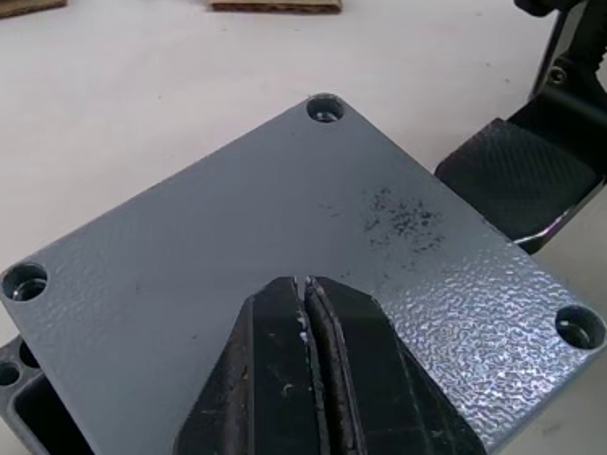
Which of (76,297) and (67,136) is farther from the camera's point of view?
(67,136)

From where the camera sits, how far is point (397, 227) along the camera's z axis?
0.398ft

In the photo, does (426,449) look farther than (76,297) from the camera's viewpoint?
No

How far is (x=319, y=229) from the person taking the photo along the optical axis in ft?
0.40

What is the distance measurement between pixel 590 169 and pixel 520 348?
7.5 centimetres

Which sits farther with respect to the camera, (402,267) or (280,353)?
(402,267)

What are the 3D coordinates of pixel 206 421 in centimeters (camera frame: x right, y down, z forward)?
(-1.1, 2.1, 6.9)

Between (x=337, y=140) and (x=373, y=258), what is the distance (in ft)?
0.10

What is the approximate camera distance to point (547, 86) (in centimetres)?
17.4

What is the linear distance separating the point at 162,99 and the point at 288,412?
0.524ft

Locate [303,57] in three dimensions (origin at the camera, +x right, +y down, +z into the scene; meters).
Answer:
(0.000, -0.059, 0.224)

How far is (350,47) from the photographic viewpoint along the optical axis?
0.23 m

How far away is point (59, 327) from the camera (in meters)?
0.10

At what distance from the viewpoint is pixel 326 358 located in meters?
0.08

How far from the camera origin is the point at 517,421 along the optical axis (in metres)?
0.10

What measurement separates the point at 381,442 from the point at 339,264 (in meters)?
0.06

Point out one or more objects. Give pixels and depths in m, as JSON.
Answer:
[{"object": "lid", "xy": [280, 217], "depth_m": 0.121}]

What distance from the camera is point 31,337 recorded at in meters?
0.10
